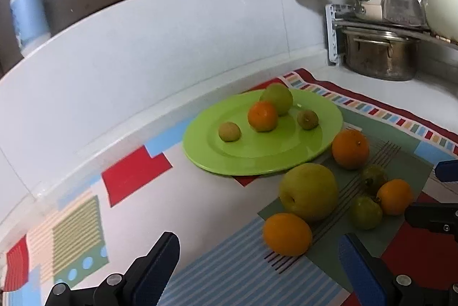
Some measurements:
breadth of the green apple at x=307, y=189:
4.8 centimetres
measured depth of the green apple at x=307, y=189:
16.2 centimetres
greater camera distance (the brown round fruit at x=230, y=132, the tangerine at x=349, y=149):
the brown round fruit
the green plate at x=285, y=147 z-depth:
26.4 centimetres
